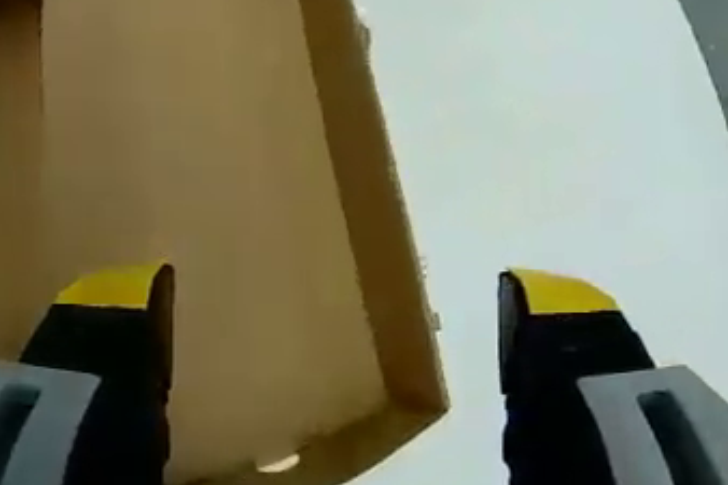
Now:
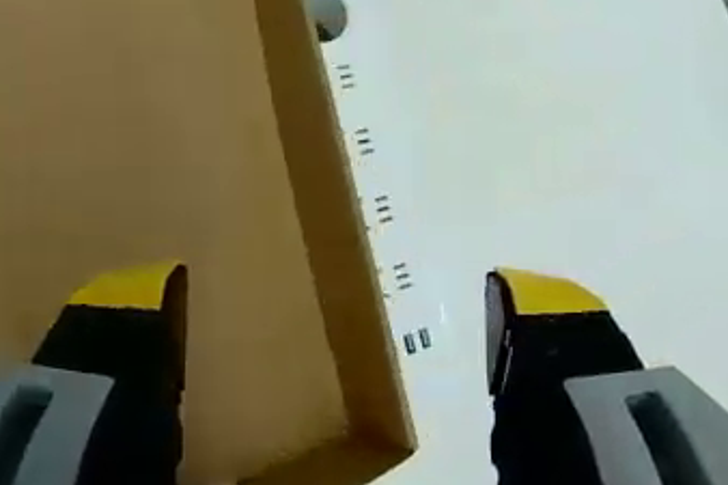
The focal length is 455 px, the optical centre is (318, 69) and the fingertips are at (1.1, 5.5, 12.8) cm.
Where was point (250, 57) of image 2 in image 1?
[302, 74]
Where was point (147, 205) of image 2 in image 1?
[209, 205]
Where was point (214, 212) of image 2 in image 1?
[266, 211]
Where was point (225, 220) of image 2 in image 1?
[276, 219]
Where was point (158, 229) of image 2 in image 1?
[214, 227]
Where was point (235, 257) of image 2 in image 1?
[285, 250]
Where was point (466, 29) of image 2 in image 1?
[469, 53]
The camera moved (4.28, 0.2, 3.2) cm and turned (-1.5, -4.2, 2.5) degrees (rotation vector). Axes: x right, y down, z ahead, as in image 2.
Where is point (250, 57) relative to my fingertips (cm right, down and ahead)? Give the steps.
Same point in image 1: (302, 74)
Lens distortion: small
Without the rotation = (302, 74) rotated by (1.5, 4.2, -2.5) degrees = (335, 62)
Shift in x = 335 − 250 = 85 px
Pixels from centre = 335 − 318 = 17 px
Depth = (focal length × move right − pixels from centre × move ahead) / shift = (455 × 4.28 − 17 × 3.2) / 85 = (1947.4 − 54.4) / 85 = 1893 / 85 = 22.3 cm
Right of the camera = (x − centre x) × depth / focal length = (250 − 318) × 22.3 / 455 = -3.3 cm
Down from the camera = (y − centre y) × depth / focal length = (57 − 69) × 22.3 / 455 = -0.6 cm
Offset = (right, down, depth) − fingertips = (-3.3, -0.6, 22.3) − (1.1, 5.5, 12.8) = (-4.4, -6.1, 9.5) cm
Between the fingers? no
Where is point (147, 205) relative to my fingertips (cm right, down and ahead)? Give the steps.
Same point in image 1: (209, 205)
Lens distortion: too large to triangulate
Estimated depth ≈ 17.1 cm
Right of the camera ≈ -7.0 cm
Down from the camera ≈ 5.6 cm
Offset = (right, down, depth) − fingertips = (-7.0, 5.6, 17.1) − (1.1, 5.5, 12.8) = (-8.1, 0.1, 4.3) cm
Between the fingers? no
